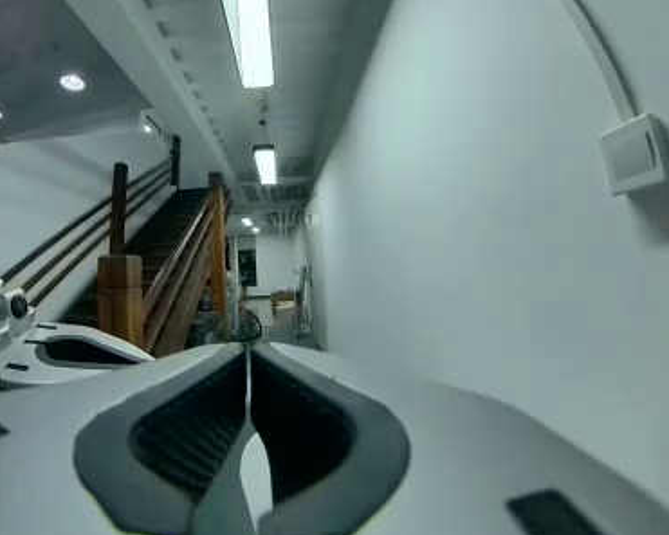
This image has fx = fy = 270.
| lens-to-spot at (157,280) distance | 1.42 metres |
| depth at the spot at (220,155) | 2.63 metres |
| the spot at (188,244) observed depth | 2.04 metres |
